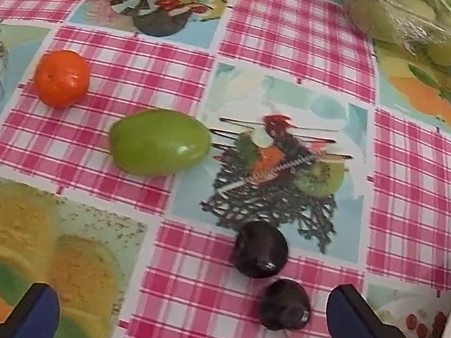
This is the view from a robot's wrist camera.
Does a leftward nudge carry the tangerine at 62,78 toward the centre or away from the centre of the image?
A: toward the centre
B: away from the centre
-> B
Suppose a detector swapped the horizontal pixel positions of the tangerine at 62,78 and the green fruit at 160,143, with x growing rightward. Would the x-value it gives the green fruit at 160,143 be too large or too small?
A: too large
B: too small
-> B
